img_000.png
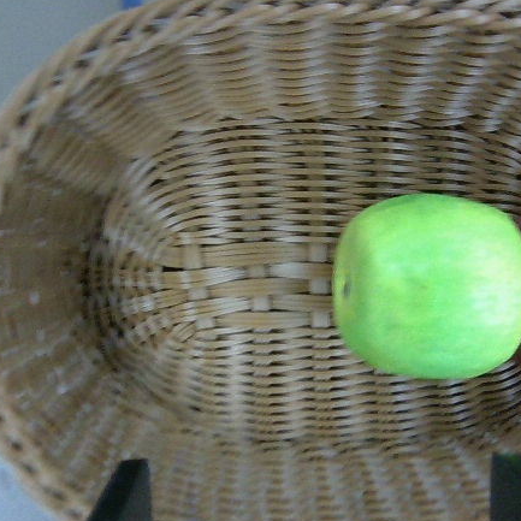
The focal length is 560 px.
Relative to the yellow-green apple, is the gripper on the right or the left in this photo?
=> Left
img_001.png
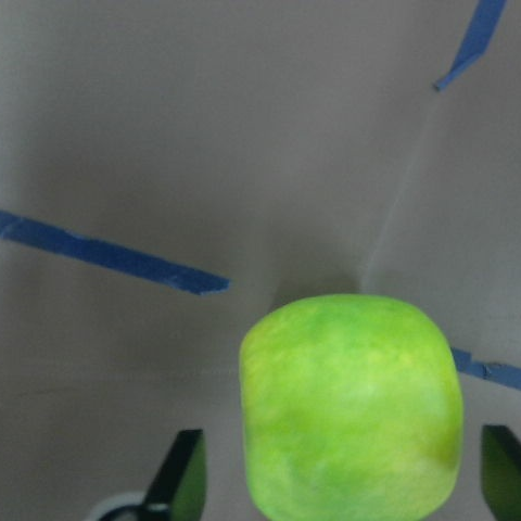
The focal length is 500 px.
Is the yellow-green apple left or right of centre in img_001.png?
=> Right
